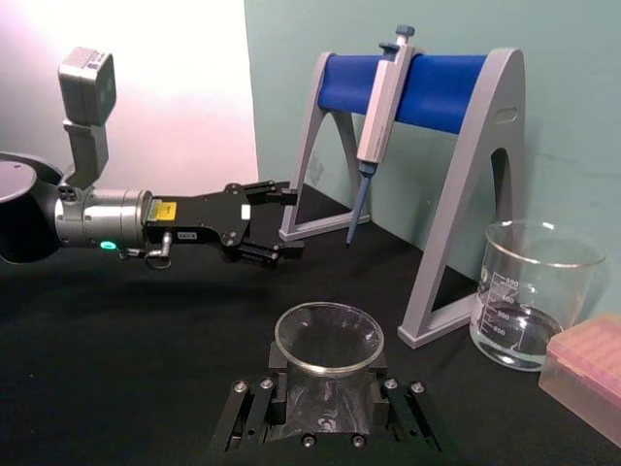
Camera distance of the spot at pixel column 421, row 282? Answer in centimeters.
Roughly 37.1 cm.
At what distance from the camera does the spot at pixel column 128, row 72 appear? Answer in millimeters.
The spot at pixel column 128, row 72 sits about 898 mm away.
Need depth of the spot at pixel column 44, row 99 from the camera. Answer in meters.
Looks like 0.862 m.
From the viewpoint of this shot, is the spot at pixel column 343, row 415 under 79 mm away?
No.
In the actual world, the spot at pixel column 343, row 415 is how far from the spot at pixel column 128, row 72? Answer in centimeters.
The distance is about 97.9 cm.
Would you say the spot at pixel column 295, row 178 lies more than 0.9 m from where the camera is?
No.
